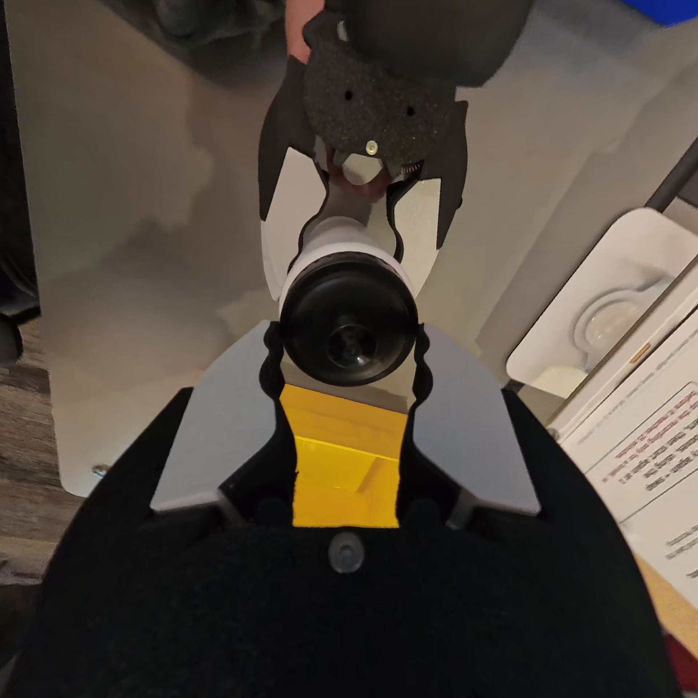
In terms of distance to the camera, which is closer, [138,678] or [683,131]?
[138,678]

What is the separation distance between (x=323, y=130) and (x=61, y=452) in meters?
0.57

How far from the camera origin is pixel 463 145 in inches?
5.99

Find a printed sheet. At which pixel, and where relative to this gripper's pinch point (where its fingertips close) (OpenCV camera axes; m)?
[642, 472], offset (0.239, 0.111, 0.096)

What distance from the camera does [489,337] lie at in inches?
14.69

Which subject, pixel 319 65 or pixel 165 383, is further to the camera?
pixel 165 383

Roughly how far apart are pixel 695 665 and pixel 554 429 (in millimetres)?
3800

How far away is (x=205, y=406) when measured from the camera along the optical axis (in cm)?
8.2

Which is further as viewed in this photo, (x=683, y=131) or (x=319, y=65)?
(x=683, y=131)

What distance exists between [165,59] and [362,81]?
0.22 m

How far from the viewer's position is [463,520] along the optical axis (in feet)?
0.21

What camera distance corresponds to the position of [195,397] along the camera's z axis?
8.4 centimetres

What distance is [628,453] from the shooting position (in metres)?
0.24

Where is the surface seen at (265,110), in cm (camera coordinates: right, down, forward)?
(-7.3, -20.8, 25.5)

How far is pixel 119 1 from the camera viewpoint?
22.1 cm

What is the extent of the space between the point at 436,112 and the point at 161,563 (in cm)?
19.0

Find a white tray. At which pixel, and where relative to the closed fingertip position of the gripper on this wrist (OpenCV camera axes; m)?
(600, 302), offset (0.297, -0.045, 0.202)

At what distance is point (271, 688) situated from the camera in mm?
37

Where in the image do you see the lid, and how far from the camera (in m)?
(348, 325), 0.129 m

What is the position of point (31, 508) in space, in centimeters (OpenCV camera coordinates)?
(-163.8, 82.5, 151.2)
